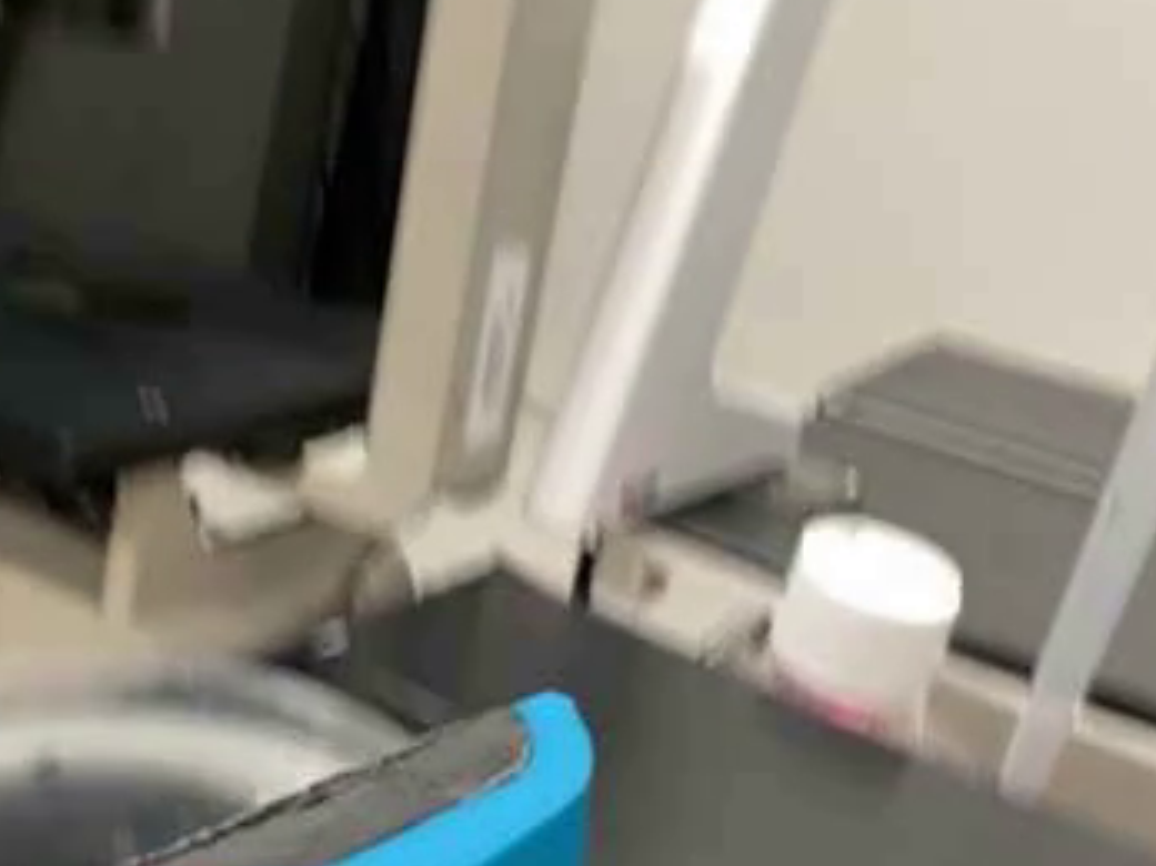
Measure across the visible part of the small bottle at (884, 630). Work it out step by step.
Actual size: about 4.0 cm
Endpoints: (778, 599), (944, 649)
Apparent size = sqrt((944 - 778)^2 + (649 - 599)^2) = 173 px
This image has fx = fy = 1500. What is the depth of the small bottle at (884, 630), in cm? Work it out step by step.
Distance = focal length * actual size / apparent size = 1500 * 4.0 / 173 = 34.7 cm
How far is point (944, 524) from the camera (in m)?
0.55
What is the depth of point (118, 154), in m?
1.14
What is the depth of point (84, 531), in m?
0.46
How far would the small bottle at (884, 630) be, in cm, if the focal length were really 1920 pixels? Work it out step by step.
Distance = focal length * actual size / apparent size = 1920 * 4.0 / 173 = 44.4 cm
